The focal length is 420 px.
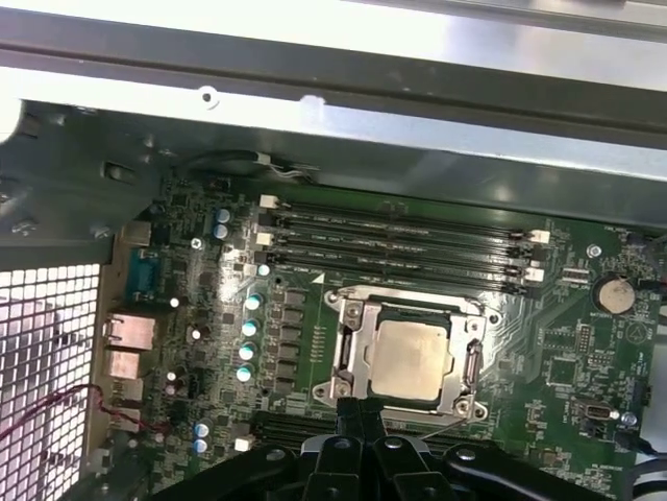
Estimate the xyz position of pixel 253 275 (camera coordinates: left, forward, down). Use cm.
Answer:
(4.5, 23.9, 1.1)

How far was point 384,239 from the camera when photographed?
23.7 centimetres

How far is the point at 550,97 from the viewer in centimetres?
8.7

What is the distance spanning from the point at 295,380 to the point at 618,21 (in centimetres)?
29.9

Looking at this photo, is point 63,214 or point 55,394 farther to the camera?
point 55,394

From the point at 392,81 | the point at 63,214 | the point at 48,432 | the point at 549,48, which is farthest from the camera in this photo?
the point at 549,48

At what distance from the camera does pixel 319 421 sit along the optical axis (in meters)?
0.240

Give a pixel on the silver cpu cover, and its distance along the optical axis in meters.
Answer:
(352, 352), 0.234 meters

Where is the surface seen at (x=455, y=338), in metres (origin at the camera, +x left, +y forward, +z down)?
(-0.070, 0.232, 0.047)

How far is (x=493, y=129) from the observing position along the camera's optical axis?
89mm

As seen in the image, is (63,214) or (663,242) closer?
(63,214)

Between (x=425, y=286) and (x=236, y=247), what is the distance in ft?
0.366

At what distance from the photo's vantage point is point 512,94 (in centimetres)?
8.7

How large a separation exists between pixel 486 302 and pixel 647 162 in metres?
0.158

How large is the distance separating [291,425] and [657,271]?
23.0 centimetres

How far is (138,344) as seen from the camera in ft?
0.700

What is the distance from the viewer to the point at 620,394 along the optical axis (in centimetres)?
24.0

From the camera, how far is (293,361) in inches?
9.50
